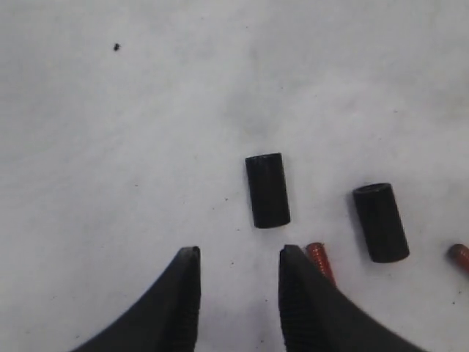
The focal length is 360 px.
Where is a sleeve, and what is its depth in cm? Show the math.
Location: (267, 190)
Edge pixels: (262, 154), (273, 227)
Size in the image = sqrt((273 - 262)^2 + (227 - 154)^2) = 74 px
True size: about 3.6 cm
Depth = focal length * true size / size in the image = 360 * 3.6 / 74 = 17.5 cm
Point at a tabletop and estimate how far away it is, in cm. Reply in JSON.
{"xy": [111, 147], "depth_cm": 18.6}
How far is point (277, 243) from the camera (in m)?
0.187
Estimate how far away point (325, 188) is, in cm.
18.4
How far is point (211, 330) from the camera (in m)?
0.191
